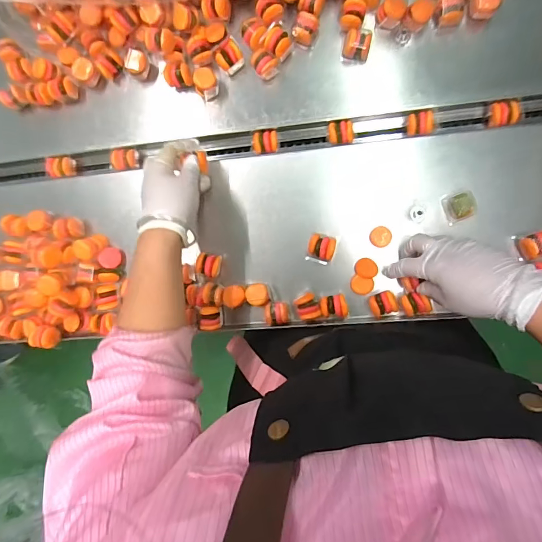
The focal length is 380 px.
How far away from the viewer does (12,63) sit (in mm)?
532

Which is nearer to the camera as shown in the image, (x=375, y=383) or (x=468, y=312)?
(x=375, y=383)

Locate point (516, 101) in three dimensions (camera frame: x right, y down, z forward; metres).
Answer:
(0.300, -0.208, 0.460)

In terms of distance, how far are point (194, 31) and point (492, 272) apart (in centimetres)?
47.0

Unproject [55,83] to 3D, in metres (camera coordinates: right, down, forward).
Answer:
(-0.299, -0.260, 0.526)

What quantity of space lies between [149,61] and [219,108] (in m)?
0.12

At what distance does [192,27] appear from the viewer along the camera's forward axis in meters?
0.50

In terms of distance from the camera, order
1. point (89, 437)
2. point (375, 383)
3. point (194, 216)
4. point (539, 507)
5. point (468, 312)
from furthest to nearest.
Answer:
point (194, 216) > point (468, 312) > point (89, 437) > point (375, 383) > point (539, 507)

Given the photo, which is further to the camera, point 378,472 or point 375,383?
point 375,383

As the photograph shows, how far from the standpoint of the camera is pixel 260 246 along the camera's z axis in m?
0.52

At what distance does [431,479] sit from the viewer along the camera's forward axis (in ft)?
0.75

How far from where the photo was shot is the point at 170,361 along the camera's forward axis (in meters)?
0.39

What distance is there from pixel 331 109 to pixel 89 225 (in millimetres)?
378

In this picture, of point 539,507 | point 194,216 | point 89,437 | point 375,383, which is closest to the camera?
point 539,507

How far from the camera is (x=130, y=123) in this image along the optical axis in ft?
1.77

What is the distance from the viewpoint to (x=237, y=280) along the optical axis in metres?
0.53

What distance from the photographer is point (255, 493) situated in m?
0.23

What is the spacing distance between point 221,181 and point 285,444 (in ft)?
1.16

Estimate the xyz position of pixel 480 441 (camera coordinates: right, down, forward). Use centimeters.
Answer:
(13.0, 10.6, 23.9)

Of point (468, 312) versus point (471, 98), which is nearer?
point (468, 312)

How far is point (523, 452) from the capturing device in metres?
0.23

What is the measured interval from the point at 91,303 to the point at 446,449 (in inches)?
18.30

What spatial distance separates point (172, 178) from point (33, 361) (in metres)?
1.24
